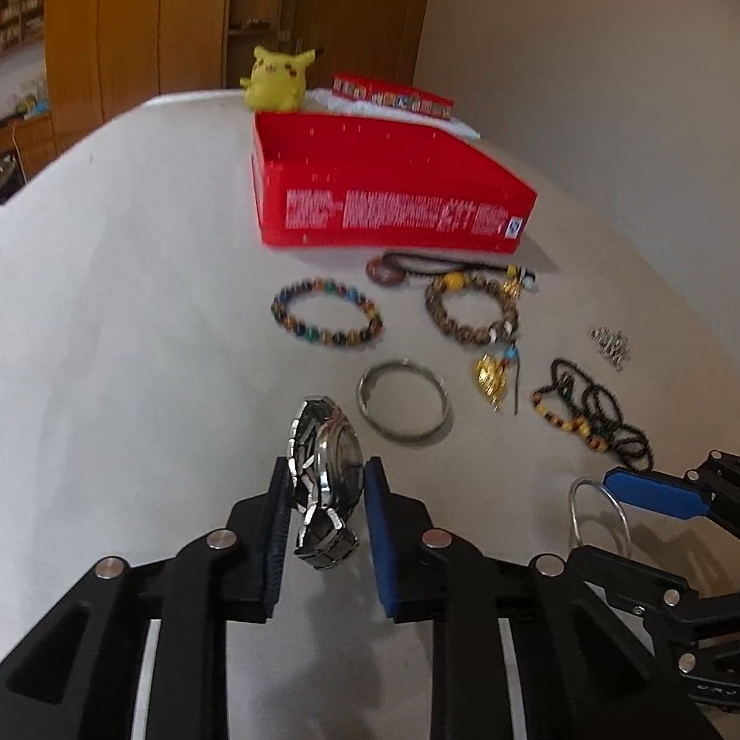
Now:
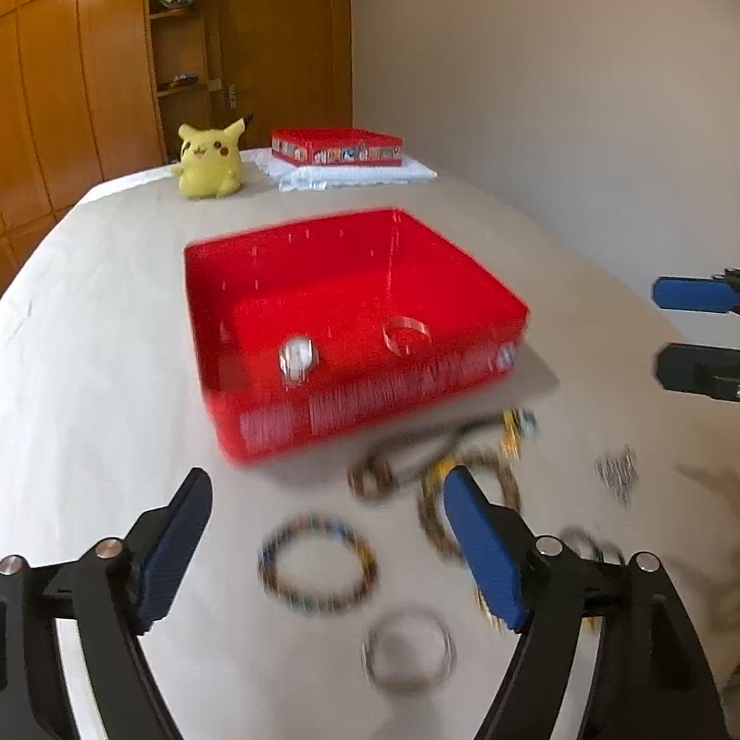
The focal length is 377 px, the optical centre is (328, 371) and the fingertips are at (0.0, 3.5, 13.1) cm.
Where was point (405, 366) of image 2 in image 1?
[429, 195]
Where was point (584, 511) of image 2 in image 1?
[578, 355]
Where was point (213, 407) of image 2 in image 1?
[267, 178]
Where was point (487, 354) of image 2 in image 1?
[498, 218]
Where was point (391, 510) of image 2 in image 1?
[400, 294]
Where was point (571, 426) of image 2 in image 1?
[569, 296]
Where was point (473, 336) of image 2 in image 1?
[488, 194]
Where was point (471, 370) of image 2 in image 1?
[482, 222]
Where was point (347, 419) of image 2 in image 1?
[373, 223]
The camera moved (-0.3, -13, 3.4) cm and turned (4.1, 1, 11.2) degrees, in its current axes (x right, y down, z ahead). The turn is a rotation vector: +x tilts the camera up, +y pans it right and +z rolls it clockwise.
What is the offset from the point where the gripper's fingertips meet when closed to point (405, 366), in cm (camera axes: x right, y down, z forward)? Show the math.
Same point in image 1: (429, 195)
Lens distortion: too large to triangulate
Depth ≈ 23.6 cm
Right of the camera = (x - centre x) × depth / focal length = (405 - 328) × 23.6 / 377 = 4.8 cm
Down from the camera = (y - centre y) × depth / focal length = (366 - 371) × 23.6 / 377 = -0.3 cm
Offset = (right, down, depth) - fingertips = (4.8, -0.3, 23.6) - (0.0, 3.5, 13.1) = (4.8, -3.8, 10.5) cm
Is that point where the fingertips would close? no
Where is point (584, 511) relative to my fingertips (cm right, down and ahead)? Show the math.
Same point in image 1: (578, 355)
Lens distortion: too large to triangulate
Depth ≈ 20.5 cm
Right of the camera ≈ 17.8 cm
Down from the camera ≈ 9.8 cm
Offset = (right, down, depth) - fingertips = (17.8, 9.8, 20.5) - (0.0, 3.5, 13.1) = (17.8, 6.3, 7.4) cm
Is that point where the fingertips would close? no
